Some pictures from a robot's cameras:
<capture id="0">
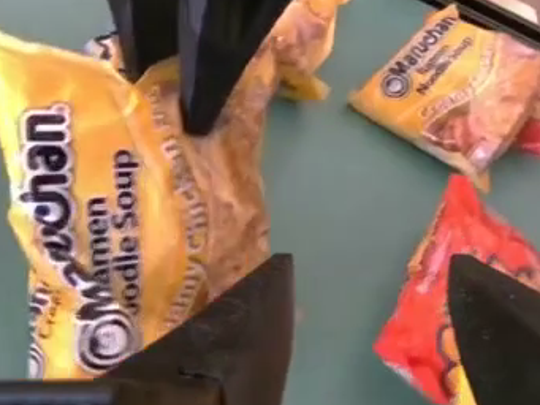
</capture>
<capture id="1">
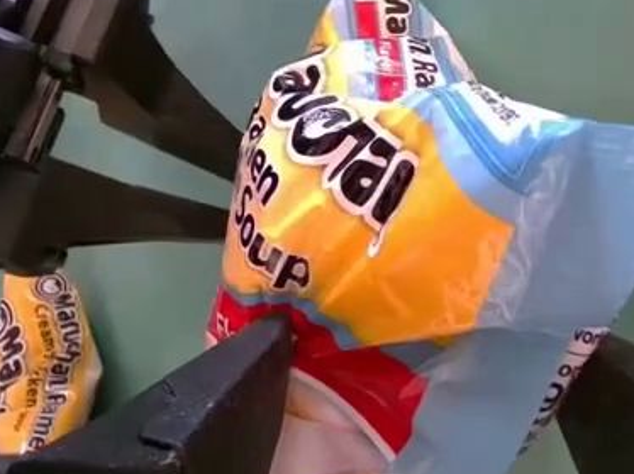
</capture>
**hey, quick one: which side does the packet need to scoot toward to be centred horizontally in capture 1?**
left

